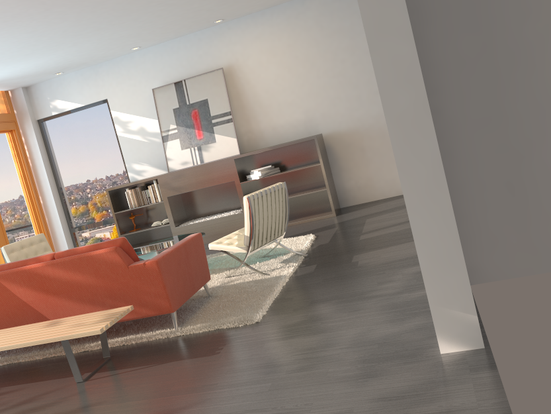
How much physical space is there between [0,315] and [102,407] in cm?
186

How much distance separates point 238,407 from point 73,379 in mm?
1648

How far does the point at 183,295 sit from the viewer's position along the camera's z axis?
15.6ft

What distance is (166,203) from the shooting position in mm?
8800

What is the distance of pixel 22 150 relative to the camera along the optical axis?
380 inches

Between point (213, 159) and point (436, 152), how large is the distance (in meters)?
6.16

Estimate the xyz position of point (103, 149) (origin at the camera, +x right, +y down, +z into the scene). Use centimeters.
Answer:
(-288, -96, 970)

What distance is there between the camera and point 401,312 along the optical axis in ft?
12.7

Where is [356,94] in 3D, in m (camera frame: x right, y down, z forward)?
(1.18, -1.64, 8.59)

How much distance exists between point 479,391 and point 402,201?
5642 millimetres

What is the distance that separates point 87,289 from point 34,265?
18.7 inches

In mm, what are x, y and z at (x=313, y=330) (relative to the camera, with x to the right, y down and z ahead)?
(253, 822, 3934)

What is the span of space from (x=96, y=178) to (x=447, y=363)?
7.95 metres

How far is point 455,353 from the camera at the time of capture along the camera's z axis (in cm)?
309

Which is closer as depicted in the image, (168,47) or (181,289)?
(181,289)

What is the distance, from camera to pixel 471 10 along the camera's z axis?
3.76 m

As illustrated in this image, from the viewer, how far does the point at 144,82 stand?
30.4 ft

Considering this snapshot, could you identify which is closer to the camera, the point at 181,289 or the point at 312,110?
the point at 181,289

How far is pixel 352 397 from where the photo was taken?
2.89m

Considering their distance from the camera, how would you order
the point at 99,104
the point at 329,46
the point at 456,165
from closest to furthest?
the point at 456,165 → the point at 329,46 → the point at 99,104

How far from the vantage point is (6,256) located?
7146mm

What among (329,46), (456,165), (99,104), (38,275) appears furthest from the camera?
(99,104)

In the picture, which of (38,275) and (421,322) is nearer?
(421,322)
